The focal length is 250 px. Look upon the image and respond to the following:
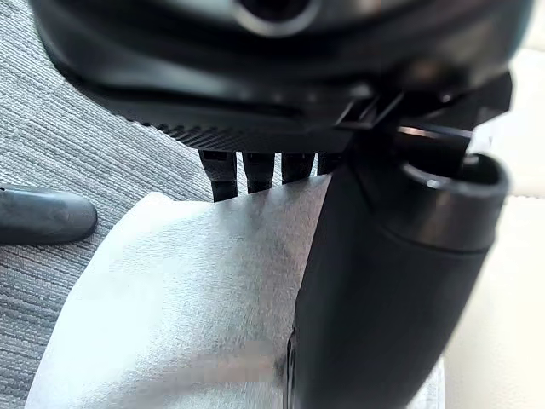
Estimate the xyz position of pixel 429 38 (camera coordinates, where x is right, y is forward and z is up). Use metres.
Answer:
(0.022, 0.038, 0.027)

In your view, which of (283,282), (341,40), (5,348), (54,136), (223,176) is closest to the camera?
(341,40)

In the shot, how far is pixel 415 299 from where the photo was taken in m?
0.051

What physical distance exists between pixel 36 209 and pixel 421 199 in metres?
0.409

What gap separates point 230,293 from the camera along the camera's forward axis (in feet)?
0.320

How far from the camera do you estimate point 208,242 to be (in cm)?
11.4

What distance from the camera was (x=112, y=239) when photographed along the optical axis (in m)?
0.152

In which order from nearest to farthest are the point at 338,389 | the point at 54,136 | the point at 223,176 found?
the point at 338,389, the point at 223,176, the point at 54,136

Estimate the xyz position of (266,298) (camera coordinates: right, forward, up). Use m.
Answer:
(-0.006, 0.091, -0.029)

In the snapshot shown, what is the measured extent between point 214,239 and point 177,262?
0.021m

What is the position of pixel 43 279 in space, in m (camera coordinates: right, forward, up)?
(-0.288, 0.302, -0.074)

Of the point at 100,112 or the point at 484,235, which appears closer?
the point at 484,235

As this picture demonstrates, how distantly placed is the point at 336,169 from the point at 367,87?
2.1 centimetres

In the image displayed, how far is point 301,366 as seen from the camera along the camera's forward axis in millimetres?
72

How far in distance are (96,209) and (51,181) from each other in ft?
0.195

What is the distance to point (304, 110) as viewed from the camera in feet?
0.171

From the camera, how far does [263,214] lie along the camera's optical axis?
0.358 ft

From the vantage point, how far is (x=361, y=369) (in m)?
0.060

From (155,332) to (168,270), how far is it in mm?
26

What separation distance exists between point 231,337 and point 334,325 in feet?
0.150

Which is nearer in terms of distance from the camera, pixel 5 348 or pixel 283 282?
pixel 283 282

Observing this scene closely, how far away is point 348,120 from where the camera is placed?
5.3cm

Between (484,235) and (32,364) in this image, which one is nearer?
(484,235)
